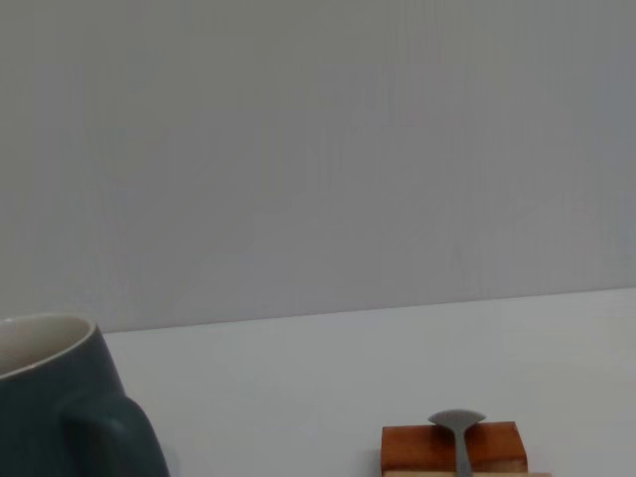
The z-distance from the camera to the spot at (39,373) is 8.6 inches.
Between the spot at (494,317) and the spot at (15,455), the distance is 13.3 inches.
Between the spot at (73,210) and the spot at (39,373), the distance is 11.3 inches.
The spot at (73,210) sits 18.8 inches from the camera.
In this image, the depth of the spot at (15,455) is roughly 8.5 inches.
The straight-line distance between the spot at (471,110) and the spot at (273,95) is 5.8 inches.
